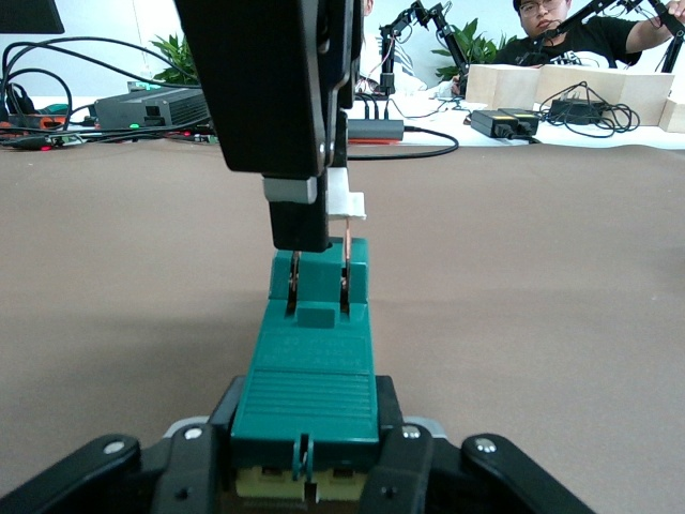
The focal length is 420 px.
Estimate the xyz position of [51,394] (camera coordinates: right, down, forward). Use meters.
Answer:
(-0.124, 0.056, 0.173)

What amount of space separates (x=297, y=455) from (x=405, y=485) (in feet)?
0.129

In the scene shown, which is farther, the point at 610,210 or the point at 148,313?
the point at 610,210

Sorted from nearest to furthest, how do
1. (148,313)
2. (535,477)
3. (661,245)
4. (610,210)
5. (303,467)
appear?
1. (535,477)
2. (303,467)
3. (148,313)
4. (661,245)
5. (610,210)

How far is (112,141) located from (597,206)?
2.061 feet

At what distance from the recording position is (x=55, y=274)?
263mm

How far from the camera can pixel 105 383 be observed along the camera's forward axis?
178 millimetres

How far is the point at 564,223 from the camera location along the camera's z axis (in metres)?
0.337

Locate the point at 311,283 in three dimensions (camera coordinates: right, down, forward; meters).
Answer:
(-0.014, 0.009, 0.169)

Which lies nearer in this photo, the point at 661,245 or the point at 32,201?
the point at 661,245

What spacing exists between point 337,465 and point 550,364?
0.119m

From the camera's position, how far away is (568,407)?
0.545 feet

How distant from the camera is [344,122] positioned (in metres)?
0.172

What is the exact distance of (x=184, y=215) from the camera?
351 millimetres

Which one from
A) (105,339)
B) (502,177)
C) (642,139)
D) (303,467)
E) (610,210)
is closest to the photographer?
(303,467)

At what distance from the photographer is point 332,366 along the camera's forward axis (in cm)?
14.1

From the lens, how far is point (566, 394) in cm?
17.3

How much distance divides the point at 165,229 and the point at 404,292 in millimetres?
200

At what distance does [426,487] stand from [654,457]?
0.352 ft

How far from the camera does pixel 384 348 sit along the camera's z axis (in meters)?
0.199

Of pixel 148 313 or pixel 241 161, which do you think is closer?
pixel 241 161

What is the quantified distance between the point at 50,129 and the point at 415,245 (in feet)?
2.165

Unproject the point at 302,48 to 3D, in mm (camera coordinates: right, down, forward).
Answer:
(-11, -52, 101)
